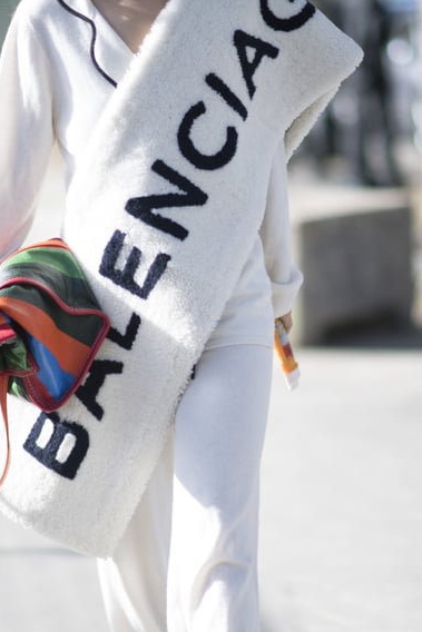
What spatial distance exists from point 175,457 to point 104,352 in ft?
0.86

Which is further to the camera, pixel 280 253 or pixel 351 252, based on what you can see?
pixel 351 252

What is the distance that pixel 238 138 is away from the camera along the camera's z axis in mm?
3442

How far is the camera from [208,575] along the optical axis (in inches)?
129

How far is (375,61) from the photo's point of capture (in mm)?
13379

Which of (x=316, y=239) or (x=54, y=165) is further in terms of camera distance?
(x=54, y=165)

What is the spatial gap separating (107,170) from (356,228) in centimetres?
529

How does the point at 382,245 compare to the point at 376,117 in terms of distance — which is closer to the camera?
the point at 382,245

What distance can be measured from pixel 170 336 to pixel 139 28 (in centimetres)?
66

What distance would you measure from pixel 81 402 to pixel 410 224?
18.5 feet

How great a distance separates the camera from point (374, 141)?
15.5 metres

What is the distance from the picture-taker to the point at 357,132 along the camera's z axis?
13573 millimetres

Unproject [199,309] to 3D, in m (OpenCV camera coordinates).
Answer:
(-0.02, -0.01, 3.33)

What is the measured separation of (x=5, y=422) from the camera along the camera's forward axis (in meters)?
3.52

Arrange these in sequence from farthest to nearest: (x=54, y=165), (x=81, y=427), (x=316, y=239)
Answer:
(x=54, y=165), (x=316, y=239), (x=81, y=427)

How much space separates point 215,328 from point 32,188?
1.60ft

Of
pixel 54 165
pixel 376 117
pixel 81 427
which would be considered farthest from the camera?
pixel 54 165

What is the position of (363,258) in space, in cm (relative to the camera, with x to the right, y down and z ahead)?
(78, -29, 860)

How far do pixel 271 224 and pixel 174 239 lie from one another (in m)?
0.30

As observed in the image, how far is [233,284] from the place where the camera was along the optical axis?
337 cm

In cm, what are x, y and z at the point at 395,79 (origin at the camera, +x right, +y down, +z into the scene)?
(206, -264, 1873)

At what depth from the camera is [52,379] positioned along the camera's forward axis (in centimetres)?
330

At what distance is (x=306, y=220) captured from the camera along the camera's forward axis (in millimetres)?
8285
